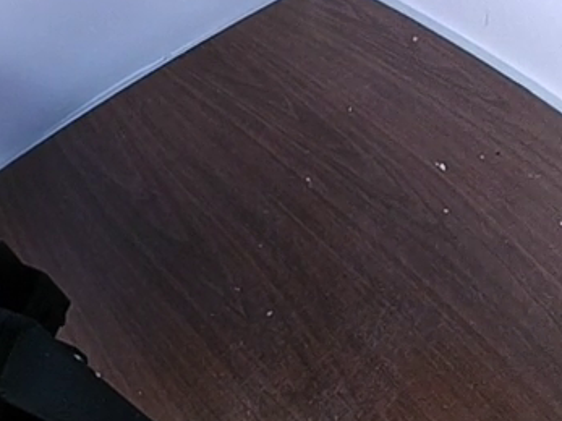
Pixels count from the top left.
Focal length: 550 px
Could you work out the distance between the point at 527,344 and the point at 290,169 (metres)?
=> 0.293 m
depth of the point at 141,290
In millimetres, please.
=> 506 mm
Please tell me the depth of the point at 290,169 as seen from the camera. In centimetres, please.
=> 57.5 cm
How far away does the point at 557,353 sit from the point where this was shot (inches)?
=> 17.1 in
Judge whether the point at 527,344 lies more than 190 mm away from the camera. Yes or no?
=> Yes
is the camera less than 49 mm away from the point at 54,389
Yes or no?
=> No
